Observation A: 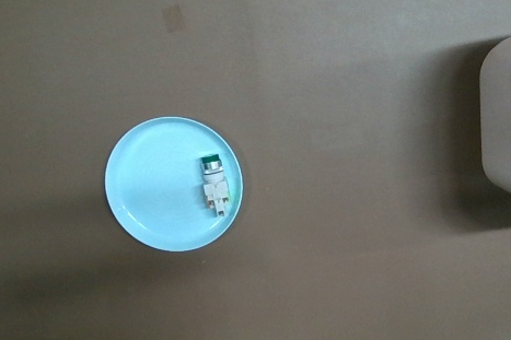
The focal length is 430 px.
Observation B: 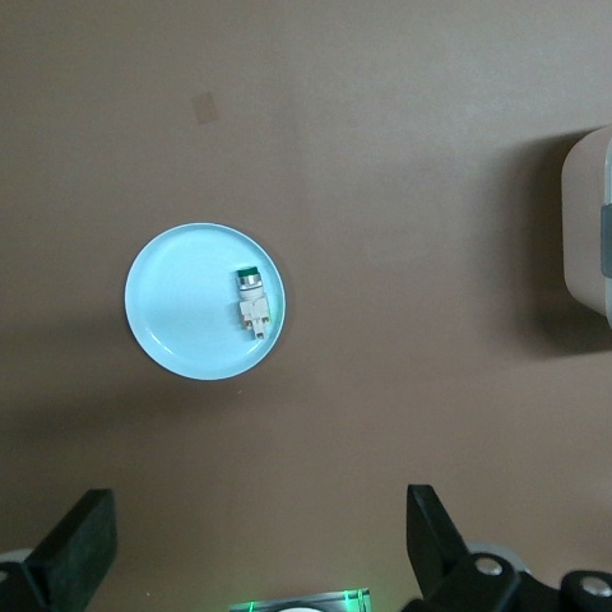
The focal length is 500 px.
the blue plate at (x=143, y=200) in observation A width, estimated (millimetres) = 187
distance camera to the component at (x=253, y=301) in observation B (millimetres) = 547
